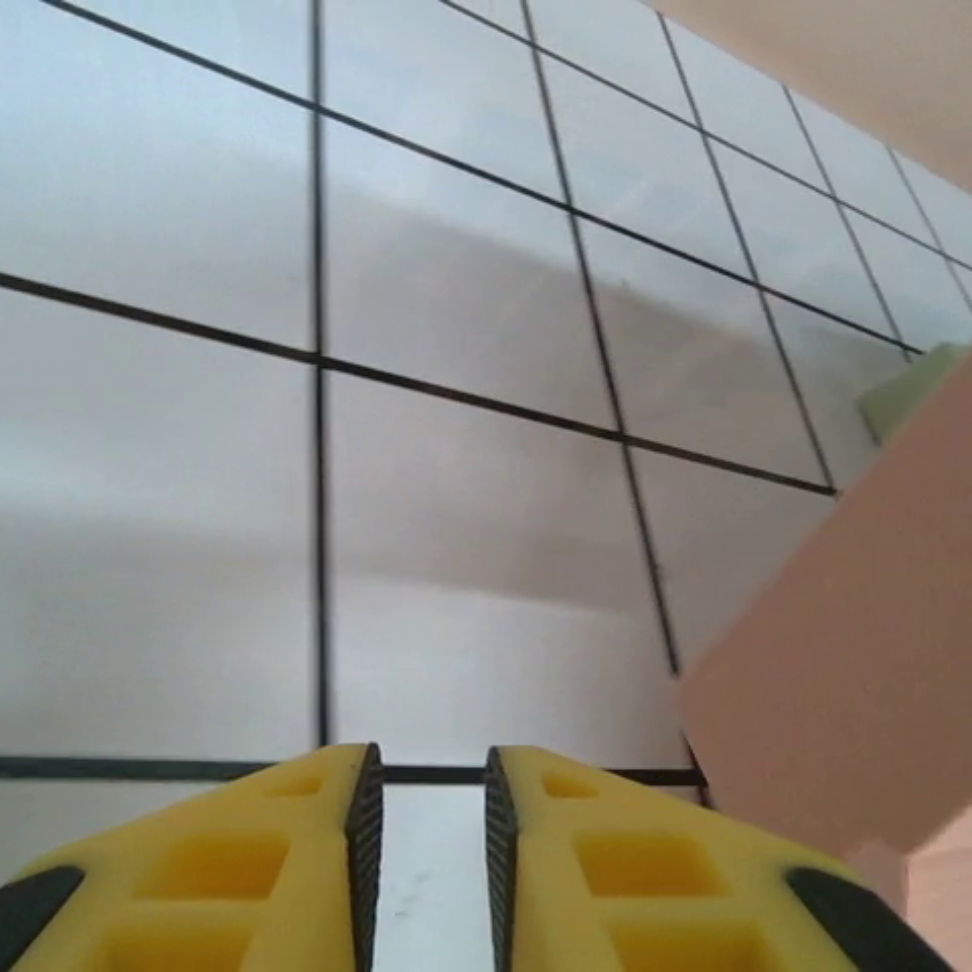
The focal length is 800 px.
> Looking at this frame, how far are the fingertips from the box near <914, 630>? (in cm) Just the number.
9.8
